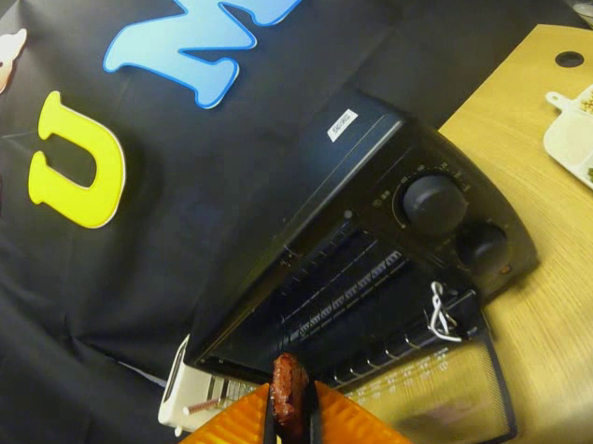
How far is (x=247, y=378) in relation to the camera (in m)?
0.30

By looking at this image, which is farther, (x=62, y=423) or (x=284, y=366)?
(x=62, y=423)

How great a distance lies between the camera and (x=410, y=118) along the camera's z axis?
13.8cm

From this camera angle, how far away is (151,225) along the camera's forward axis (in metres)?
0.59

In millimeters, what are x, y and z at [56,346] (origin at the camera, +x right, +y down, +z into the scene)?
(-841, 456, 711)

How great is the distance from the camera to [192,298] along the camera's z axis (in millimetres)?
688

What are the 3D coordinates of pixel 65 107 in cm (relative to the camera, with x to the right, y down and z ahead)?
(-46.7, -29.4, 44.5)

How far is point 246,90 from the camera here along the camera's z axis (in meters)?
0.44

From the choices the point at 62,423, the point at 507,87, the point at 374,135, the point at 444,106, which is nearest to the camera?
the point at 374,135

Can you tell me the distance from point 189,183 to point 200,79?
0.22 m

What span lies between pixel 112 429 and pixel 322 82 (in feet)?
4.48

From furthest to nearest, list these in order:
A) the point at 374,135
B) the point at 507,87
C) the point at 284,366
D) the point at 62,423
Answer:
1. the point at 62,423
2. the point at 507,87
3. the point at 374,135
4. the point at 284,366

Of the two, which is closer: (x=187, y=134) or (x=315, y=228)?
(x=315, y=228)

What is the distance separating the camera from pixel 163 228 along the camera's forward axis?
59.1 cm

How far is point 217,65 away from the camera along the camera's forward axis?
42.8 centimetres

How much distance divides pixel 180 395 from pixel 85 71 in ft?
2.32

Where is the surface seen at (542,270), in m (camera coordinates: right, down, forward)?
(0.202, 0.036, 0.183)

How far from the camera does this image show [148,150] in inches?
19.82

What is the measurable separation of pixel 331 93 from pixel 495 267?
1.225 feet

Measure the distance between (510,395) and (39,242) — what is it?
100.7 centimetres

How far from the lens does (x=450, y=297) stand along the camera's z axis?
0.703 feet

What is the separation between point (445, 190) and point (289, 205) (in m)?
0.11
